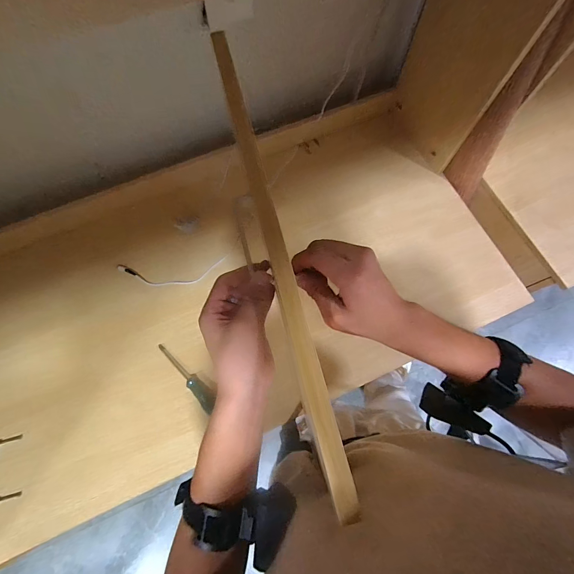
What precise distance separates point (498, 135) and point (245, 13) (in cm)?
54.5

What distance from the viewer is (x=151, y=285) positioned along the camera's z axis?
2.218 ft

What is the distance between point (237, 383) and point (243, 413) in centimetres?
2.9

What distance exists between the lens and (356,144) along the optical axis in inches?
31.80

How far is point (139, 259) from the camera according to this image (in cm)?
73.2

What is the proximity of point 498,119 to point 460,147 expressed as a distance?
0.277 ft

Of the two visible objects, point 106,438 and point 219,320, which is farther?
point 106,438

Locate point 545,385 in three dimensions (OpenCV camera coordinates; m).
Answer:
(0.253, 0.096, 0.315)

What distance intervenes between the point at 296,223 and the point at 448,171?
376 millimetres

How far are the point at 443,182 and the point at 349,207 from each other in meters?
0.218

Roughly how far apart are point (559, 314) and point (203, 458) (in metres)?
1.594

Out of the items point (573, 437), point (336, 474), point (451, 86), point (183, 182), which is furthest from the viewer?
point (183, 182)

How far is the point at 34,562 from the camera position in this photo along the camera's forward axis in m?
1.161

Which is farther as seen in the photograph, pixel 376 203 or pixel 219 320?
pixel 376 203

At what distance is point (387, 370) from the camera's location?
62.5cm

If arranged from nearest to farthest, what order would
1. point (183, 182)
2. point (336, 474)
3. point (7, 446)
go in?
point (336, 474) → point (7, 446) → point (183, 182)

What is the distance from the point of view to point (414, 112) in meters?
0.761

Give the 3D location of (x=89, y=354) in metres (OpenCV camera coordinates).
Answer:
(-0.389, 0.134, 0.634)

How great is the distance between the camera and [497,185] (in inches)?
30.09

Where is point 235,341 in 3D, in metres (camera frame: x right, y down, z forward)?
(-0.046, 0.049, 0.290)

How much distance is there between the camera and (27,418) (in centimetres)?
60.8

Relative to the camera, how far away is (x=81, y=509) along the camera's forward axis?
58.0 cm

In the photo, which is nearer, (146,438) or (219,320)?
(219,320)
